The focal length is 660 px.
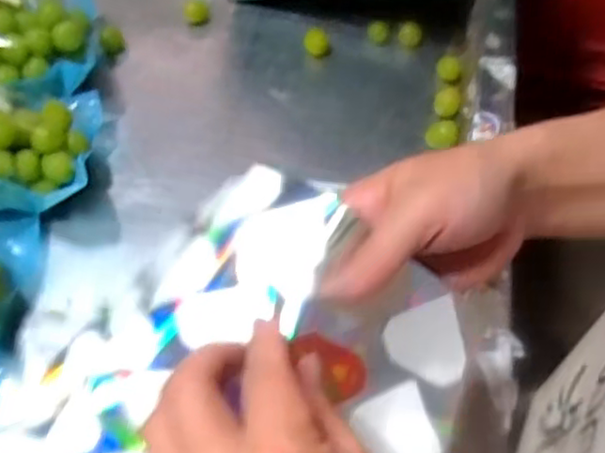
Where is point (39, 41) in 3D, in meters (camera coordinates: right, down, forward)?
(-0.247, -0.172, 0.622)

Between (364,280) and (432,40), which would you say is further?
(432,40)

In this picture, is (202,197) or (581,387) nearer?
(581,387)

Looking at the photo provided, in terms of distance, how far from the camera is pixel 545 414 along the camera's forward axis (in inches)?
12.24

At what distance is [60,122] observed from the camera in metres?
0.566

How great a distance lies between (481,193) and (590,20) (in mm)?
1091

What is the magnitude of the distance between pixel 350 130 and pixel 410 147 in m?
0.059

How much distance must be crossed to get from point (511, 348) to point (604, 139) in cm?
17.1

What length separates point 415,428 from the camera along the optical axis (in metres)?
0.289

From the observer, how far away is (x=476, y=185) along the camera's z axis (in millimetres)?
270

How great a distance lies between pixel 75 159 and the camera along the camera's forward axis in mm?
549

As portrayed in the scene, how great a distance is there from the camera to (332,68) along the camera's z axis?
2.252ft

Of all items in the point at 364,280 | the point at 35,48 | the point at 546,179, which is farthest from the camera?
the point at 35,48

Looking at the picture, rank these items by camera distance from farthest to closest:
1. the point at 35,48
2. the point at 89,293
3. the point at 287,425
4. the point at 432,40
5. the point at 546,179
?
the point at 432,40
the point at 35,48
the point at 89,293
the point at 546,179
the point at 287,425

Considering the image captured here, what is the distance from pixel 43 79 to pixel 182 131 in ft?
0.448

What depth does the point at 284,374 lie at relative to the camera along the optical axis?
0.222 meters

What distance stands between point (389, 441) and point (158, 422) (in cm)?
11.2

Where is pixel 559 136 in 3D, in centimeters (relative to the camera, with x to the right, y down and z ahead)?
(11.6, -4.0, 30.5)

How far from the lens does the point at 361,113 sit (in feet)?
2.163

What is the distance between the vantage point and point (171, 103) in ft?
2.118

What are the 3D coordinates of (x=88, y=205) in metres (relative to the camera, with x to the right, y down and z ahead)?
(-0.193, -0.018, 0.590)

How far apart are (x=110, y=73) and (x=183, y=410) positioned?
1.737 ft

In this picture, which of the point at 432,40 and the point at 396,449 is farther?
the point at 432,40
